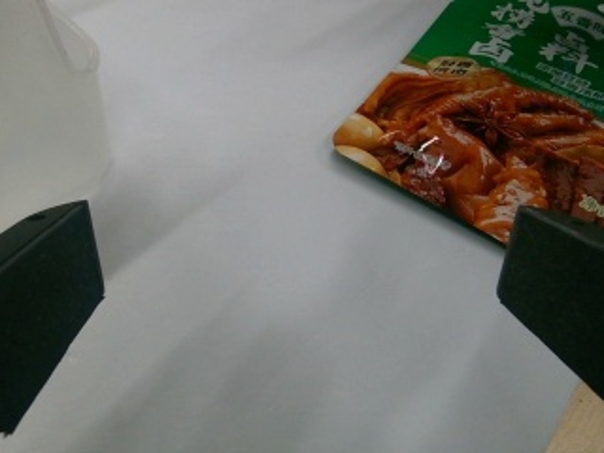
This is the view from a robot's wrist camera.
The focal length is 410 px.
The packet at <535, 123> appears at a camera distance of 20 centimetres.
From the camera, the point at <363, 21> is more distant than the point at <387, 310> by 11 centimetres.
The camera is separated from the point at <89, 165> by 15 centimetres.
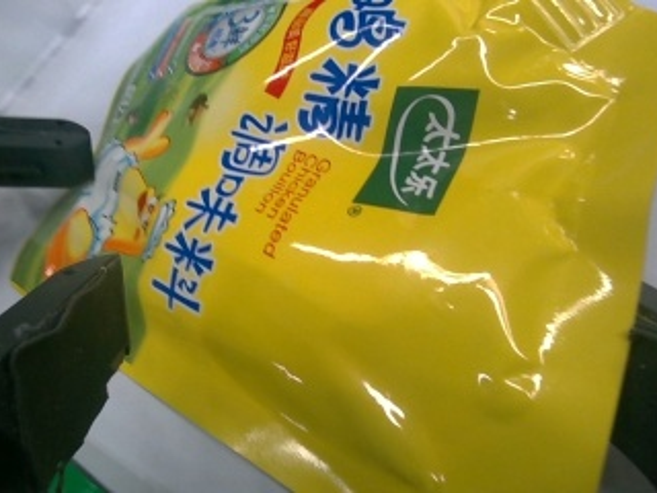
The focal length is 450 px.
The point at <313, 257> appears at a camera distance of 10 centimetres.
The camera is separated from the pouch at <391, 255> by 10 centimetres.
